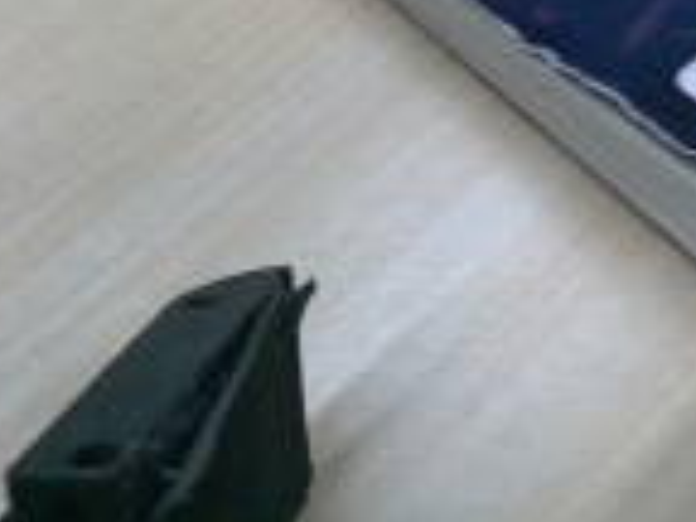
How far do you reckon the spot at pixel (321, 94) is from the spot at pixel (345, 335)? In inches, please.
1.3 inches.
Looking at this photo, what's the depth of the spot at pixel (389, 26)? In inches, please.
5.4 inches.
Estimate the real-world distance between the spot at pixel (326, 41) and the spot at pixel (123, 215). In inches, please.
1.3 inches.
